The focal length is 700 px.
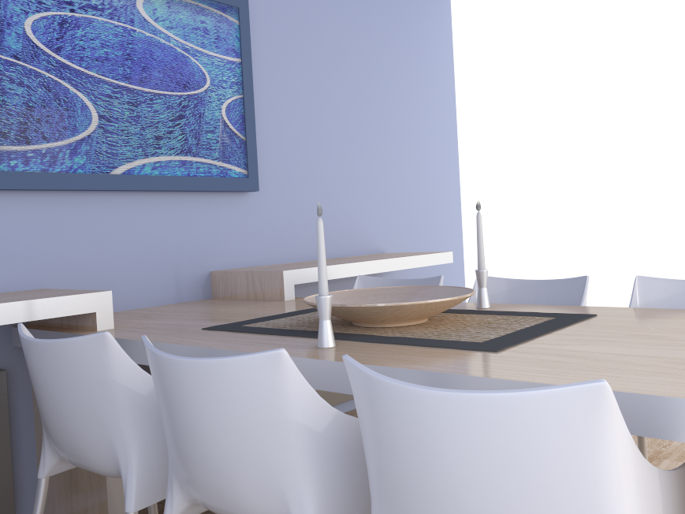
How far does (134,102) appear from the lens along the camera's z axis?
277cm

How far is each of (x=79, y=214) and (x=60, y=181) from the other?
0.57 feet

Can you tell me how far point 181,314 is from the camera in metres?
2.57

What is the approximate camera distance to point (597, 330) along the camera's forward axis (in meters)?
1.68

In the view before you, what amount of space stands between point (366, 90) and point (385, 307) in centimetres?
247

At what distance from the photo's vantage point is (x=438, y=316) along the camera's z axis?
2088 mm

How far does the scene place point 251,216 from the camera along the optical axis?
333 centimetres

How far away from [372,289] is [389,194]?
77.6 inches

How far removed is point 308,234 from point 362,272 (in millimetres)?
516

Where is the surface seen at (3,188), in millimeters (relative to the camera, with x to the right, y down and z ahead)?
(-1146, -231, 2387)

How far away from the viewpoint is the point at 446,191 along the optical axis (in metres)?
4.64

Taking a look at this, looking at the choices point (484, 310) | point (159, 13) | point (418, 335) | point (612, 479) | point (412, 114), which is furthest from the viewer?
point (412, 114)

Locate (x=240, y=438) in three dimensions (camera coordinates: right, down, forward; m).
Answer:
(-0.19, 0.34, 1.31)

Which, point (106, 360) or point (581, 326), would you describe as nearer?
point (106, 360)

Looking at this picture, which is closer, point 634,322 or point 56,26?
point 634,322

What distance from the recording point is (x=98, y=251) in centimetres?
273

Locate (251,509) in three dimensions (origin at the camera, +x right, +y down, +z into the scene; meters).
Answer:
(-0.17, 0.48, 1.36)

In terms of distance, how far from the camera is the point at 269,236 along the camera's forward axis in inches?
134

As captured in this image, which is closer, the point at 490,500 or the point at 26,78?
the point at 490,500

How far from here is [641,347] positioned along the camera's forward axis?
1.45 meters

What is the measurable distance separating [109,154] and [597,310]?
1.85m

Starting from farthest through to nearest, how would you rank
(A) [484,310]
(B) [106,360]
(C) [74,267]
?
1. (C) [74,267]
2. (A) [484,310]
3. (B) [106,360]

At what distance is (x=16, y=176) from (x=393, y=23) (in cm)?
257
